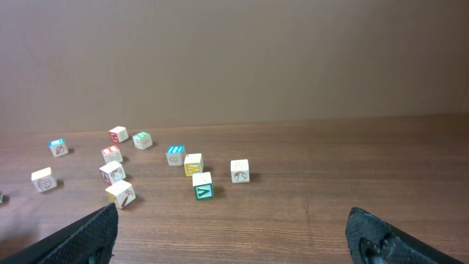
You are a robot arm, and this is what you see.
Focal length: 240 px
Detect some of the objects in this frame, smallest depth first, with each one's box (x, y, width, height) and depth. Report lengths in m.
white letter cube: [192, 172, 22, 28], 0.367 m
white letter cube: [106, 180, 30, 29], 0.369 m
white letter cube: [231, 159, 19, 24], 0.399 m
white letter cube: [184, 153, 19, 24], 0.426 m
white letter cube: [100, 161, 25, 24], 0.430 m
white letter cube: [32, 167, 25, 26], 0.431 m
white letter cube: [166, 145, 20, 21], 0.463 m
white letter cube: [102, 145, 21, 19], 0.490 m
white letter cube: [133, 132, 19, 18], 0.546 m
white letter cube: [49, 139, 19, 18], 0.554 m
white letter cube: [109, 126, 19, 17], 0.588 m

